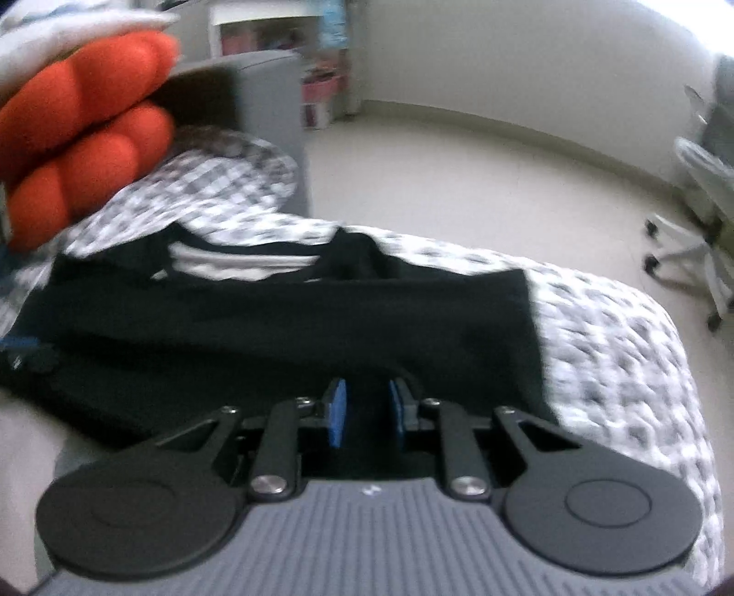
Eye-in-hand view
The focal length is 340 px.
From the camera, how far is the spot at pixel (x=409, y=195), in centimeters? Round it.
114 cm
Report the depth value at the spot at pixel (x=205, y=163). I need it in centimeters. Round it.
41 cm
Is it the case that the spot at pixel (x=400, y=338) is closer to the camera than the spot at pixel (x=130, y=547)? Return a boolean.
false
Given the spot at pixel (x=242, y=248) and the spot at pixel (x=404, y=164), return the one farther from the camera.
the spot at pixel (x=404, y=164)
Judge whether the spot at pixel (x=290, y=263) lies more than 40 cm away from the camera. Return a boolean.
false
